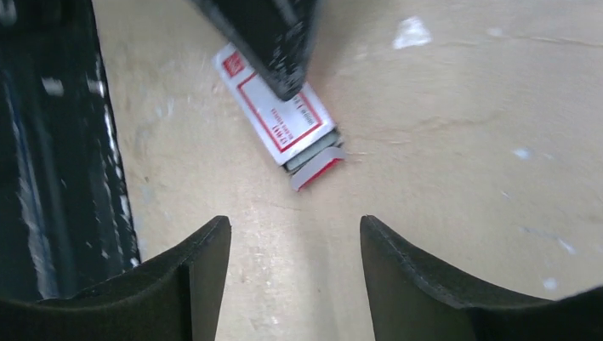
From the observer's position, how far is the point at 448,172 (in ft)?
0.645

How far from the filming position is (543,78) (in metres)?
0.188

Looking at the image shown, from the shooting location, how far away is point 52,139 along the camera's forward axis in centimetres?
22.7

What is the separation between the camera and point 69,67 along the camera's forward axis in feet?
0.735

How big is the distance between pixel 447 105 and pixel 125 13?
19.2 centimetres

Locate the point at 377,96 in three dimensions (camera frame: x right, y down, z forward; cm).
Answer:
(4.1, -4.0, 20.0)

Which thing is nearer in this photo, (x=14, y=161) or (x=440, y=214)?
(x=440, y=214)

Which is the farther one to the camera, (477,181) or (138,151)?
(138,151)

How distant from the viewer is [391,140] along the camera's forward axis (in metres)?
0.200

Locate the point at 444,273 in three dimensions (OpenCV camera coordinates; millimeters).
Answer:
(34, 24, 86)

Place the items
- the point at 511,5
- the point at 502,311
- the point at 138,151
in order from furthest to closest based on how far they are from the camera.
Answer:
the point at 138,151, the point at 511,5, the point at 502,311

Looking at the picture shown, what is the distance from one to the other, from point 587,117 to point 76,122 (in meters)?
0.285

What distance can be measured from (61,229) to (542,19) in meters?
0.297

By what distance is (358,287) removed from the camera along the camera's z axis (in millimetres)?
207

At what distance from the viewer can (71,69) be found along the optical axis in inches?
8.82

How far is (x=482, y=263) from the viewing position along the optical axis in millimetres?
196

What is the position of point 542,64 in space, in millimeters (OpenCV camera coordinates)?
(121, -54, 188)

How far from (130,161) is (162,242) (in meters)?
0.053

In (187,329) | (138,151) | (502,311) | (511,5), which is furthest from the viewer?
(138,151)

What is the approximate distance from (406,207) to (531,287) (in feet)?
0.255

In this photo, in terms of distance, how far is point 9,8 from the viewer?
224 mm

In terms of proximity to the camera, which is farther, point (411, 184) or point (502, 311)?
point (411, 184)

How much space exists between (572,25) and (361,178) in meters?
0.129
